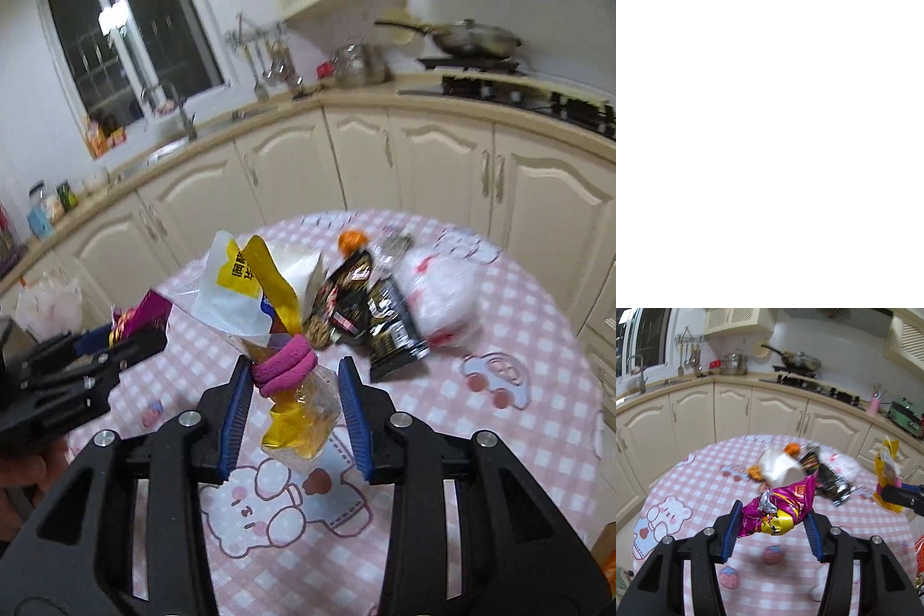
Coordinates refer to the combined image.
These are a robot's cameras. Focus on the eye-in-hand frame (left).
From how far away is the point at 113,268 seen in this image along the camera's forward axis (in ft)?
3.291

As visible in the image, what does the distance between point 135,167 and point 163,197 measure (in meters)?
0.448

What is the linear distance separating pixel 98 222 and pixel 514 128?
4.506ft

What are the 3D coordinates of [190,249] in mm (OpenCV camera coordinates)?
(-498, -244, 1146)

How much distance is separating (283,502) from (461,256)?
29.5cm

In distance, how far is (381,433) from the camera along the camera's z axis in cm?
7.7

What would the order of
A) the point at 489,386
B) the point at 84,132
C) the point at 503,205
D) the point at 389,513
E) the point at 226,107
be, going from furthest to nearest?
the point at 226,107 → the point at 84,132 → the point at 503,205 → the point at 489,386 → the point at 389,513

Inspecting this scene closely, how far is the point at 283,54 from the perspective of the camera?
1257 mm

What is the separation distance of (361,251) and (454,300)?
0.102 meters

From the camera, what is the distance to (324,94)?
3.700 feet

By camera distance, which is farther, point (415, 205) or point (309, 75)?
point (309, 75)

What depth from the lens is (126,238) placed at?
97.0cm

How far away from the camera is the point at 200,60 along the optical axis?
115.5 cm

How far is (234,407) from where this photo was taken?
0.285 ft

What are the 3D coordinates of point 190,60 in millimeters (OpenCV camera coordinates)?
(-669, -1427, 1126)

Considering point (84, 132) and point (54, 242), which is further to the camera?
point (84, 132)

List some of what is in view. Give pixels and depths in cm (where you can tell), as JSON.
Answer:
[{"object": "white plastic bag", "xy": [441, 294], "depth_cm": 21.8}, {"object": "pink band", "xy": [285, 368]}]

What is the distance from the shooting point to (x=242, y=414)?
0.094 m
